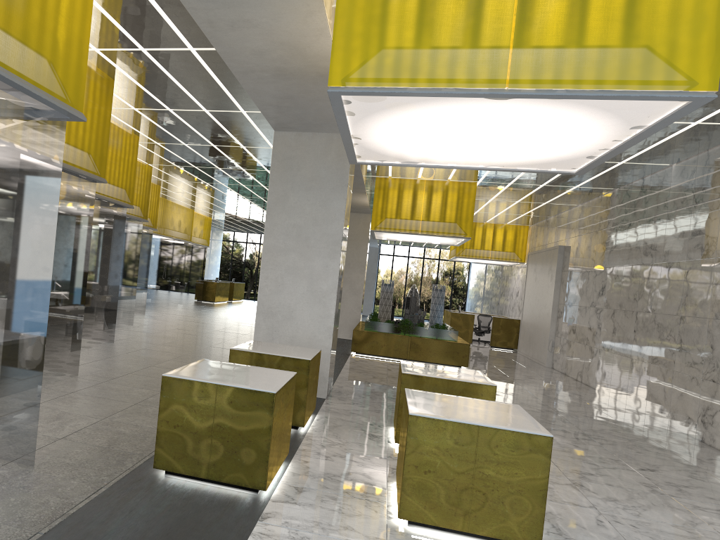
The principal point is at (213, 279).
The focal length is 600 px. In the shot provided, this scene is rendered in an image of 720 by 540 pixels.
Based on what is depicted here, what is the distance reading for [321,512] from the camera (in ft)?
20.1

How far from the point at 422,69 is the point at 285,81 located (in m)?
4.11

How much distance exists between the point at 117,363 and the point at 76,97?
8.30 m

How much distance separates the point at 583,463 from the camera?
29.9 feet

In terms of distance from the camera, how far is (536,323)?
24393mm

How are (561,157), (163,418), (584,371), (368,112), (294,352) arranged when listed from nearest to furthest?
(368,112) → (163,418) → (561,157) → (294,352) → (584,371)

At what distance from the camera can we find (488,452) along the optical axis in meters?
5.72

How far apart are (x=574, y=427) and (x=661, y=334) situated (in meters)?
4.14

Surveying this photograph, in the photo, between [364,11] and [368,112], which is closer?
[364,11]

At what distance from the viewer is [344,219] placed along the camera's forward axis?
12.1 meters

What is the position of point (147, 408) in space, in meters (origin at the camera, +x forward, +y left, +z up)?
(9.77, 1.10, -2.11)

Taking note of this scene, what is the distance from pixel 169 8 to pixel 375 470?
6782 mm

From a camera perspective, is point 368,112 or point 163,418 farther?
point 163,418

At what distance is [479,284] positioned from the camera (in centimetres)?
4180

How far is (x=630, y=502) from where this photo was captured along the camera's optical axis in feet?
24.6

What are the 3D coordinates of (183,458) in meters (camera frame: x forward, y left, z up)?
(6.58, 0.35, -1.96)

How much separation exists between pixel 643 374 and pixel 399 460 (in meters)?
11.2

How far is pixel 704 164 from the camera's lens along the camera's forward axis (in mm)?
12650

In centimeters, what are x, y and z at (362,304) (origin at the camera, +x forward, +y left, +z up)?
(2574, -635, -107)

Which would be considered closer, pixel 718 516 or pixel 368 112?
pixel 368 112

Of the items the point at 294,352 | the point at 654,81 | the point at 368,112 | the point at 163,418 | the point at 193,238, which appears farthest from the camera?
the point at 193,238

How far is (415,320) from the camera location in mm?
21453

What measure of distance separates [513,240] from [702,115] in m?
18.7
